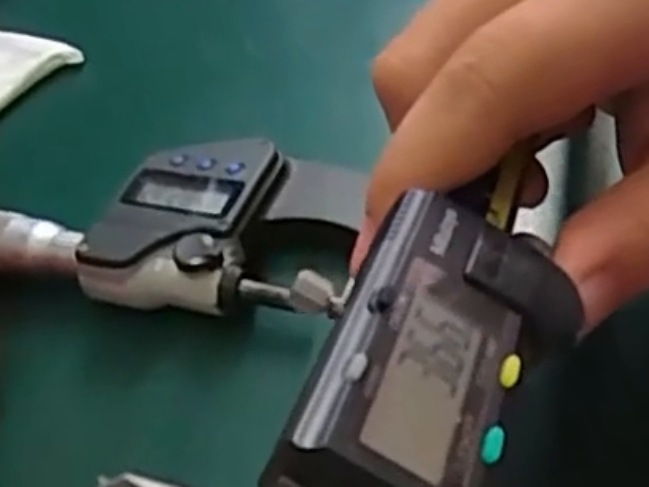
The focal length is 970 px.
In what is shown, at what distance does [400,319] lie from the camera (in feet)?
0.47

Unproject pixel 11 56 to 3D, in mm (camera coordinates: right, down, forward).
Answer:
(-116, -70, 368)

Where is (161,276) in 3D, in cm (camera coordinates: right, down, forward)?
(-4.4, 0.8, 27.7)

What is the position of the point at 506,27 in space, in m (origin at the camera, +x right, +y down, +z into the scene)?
(0.033, -0.039, 0.169)

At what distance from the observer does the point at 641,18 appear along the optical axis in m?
0.17

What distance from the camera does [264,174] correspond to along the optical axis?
11.41 inches

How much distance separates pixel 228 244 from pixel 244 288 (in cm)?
1.3

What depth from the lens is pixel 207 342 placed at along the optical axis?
0.915 ft

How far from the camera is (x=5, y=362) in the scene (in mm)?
294

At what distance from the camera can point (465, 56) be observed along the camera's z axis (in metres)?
0.17

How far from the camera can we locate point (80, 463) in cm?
27.2

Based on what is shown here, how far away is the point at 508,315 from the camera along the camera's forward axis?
0.15 metres

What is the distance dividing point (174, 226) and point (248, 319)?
0.03 metres

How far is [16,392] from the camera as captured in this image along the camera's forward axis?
0.29 m

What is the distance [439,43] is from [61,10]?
0.24 m
